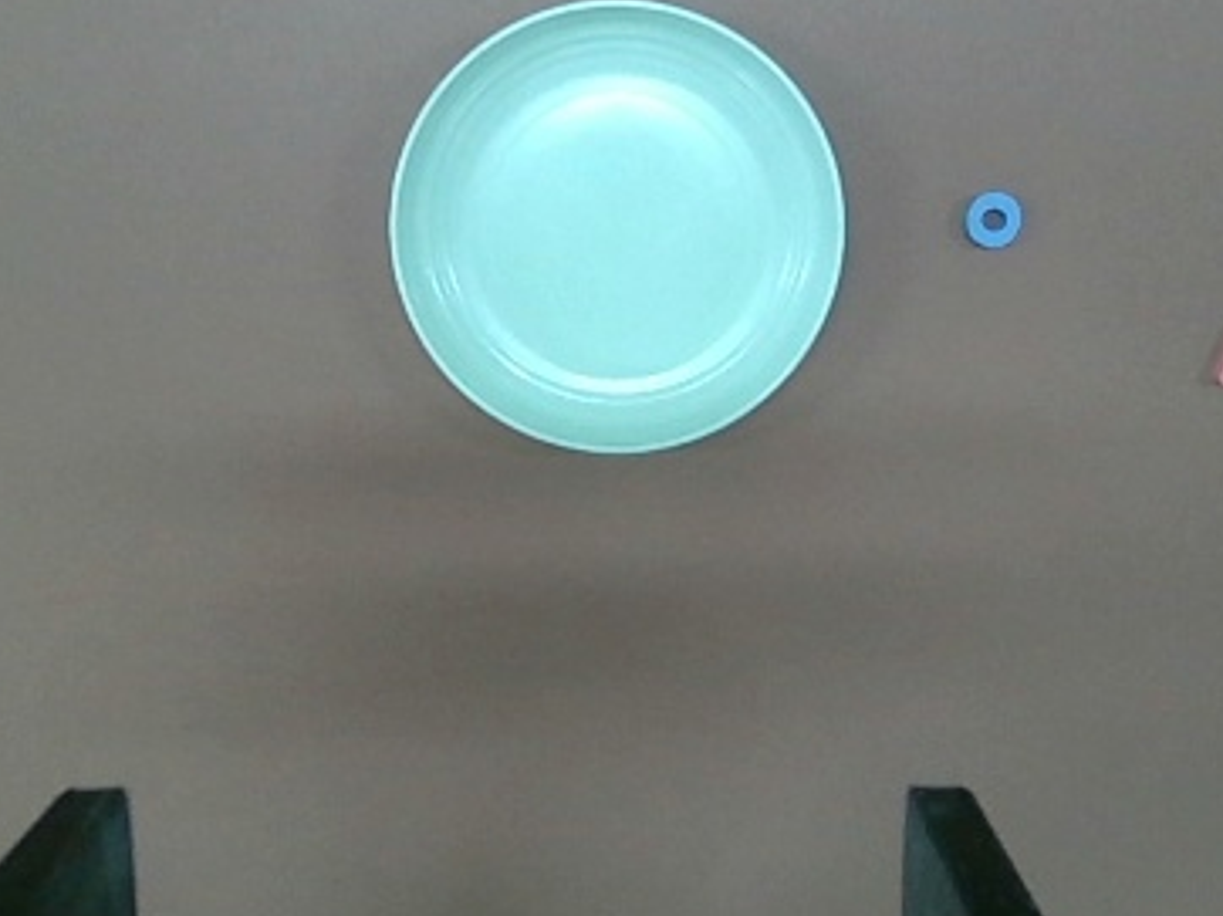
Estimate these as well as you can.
Side to side, the width of the green plate is about 0.195 m.
The estimated depth of the green plate from the camera is 0.583 m.
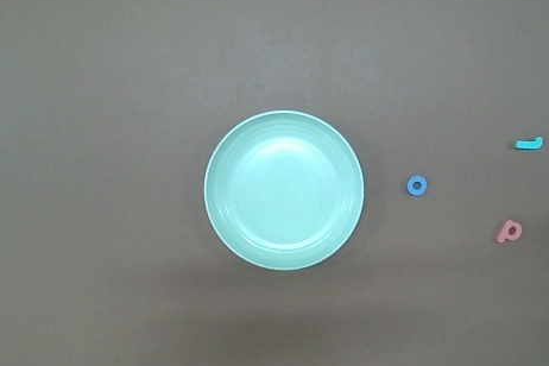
The estimated depth of the green plate from the camera is 0.582 m.
